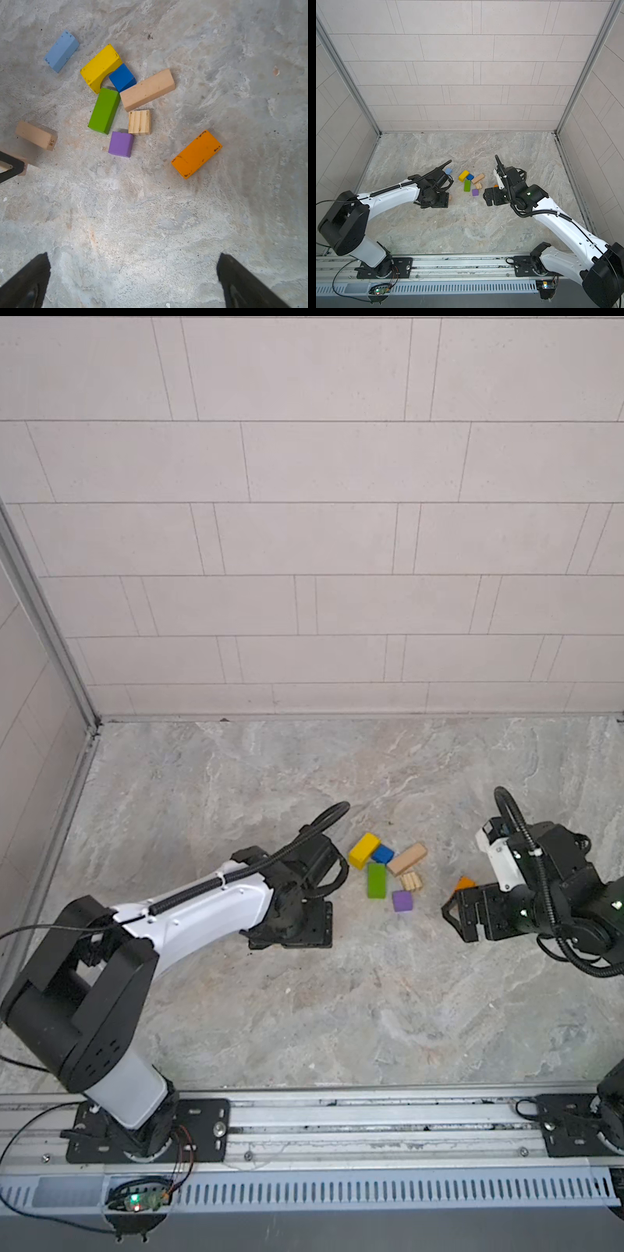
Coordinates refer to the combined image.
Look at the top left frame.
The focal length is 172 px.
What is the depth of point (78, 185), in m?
0.271
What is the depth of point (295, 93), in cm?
20.5
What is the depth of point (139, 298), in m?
0.229
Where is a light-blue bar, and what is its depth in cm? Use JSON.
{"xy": [61, 51], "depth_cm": 28.8}
